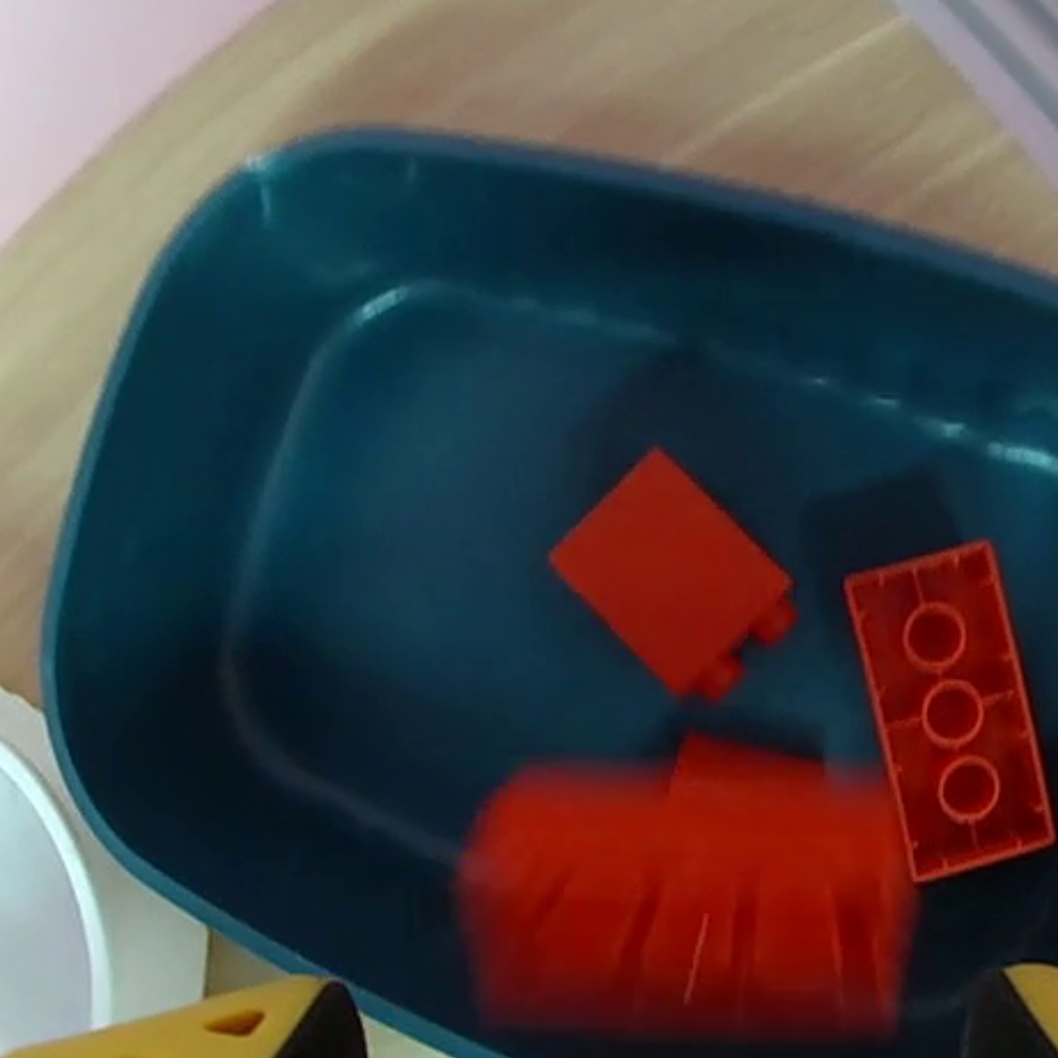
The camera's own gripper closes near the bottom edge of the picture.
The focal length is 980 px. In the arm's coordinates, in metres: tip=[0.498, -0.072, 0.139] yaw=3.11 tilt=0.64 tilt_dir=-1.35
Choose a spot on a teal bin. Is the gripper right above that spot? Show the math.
Teal bin: at (391, 405)
Where the gripper would land: (762, 844)
Offset right in the picture ≈ -0.091 m
Offset up in the picture ≈ 0.107 m
Picture right, in the arm's axes = (cos(yaw), sin(yaw)) = (cos(3.11), sin(3.11)) = (-1.000, 0.032)
Picture up, in the arm's axes = (-sin(yaw), cos(yaw)) = (-0.032, -1.000)
Move = offset right * picture right + offset up * picture up = -0.091 * (-1.000, 0.032) + 0.107 * (-0.032, -1.000) = (0.088, -0.110) m
Target = tip + move = (0.498, -0.072) + (0.088, -0.110) = (0.586, -0.182) m
Length of the move = sqrt(0.088^2 + (-0.110)^2) = 0.141 m
Lined up (within 0.02 m)? 0.141 >= 0.02, so no
